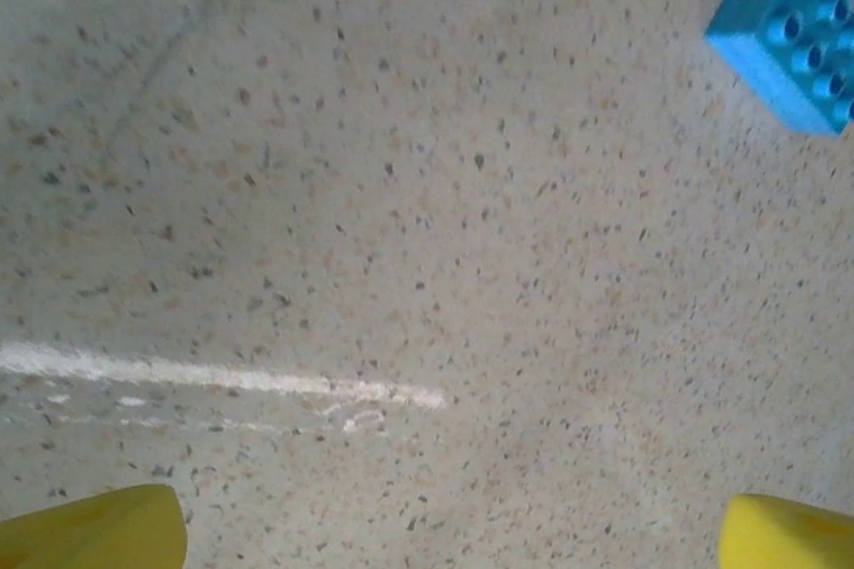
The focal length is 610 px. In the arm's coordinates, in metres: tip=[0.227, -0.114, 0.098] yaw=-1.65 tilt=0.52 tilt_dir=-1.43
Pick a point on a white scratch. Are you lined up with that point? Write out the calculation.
White scratch: at (222, 380)
Going straight down, the gripper lands at: (294, 323)
Offset right in the image ≈ -0.020 m
Offset up in the image ≈ -0.013 m
Image right, in the arm's axes = (cos(yaw), sin(yaw)) = (cos(-1.65), sin(-1.65)) = (-0.079, -0.997)
Image up, in the arm's axes = (-sin(yaw), cos(yaw)) = (0.997, -0.079)
Move = offset right * image right + offset up * image up = -0.020 * (-0.079, -0.997) + (-0.013) * (0.997, -0.079) = (-0.011, 0.021) m
Target = tip + move = (0.227, -0.114) + (-0.011, 0.021) = (0.216, -0.093) m
Distance to move = sqrt((-0.011)^2 + 0.021^2) = 0.024 m
Lined up (within 0.02 m)? 0.024 >= 0.02, so no
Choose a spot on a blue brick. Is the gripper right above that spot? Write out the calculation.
Blue brick: at (798, 38)
Going straight down, the gripper lands at: (294, 323)
Offset right in the image ≈ 0.157 m
Offset up in the image ≈ 0.073 m
Image right, in the arm's axes = (cos(yaw), sin(yaw)) = (cos(-1.65), sin(-1.65)) = (-0.079, -0.997)
Image up, in the arm's axes = (-sin(yaw), cos(yaw)) = (0.997, -0.079)
Move = offset right * image right + offset up * image up = 0.157 * (-0.079, -0.997) + 0.073 * (0.997, -0.079) = (0.060, -0.162) m
Target = tip + move = (0.227, -0.114) + (0.060, -0.162) = (0.287, -0.276) m
Distance to move = sqrt(0.060^2 + (-0.162)^2) = 0.173 m
Lined up (within 0.02 m)? 0.173 >= 0.02, so no
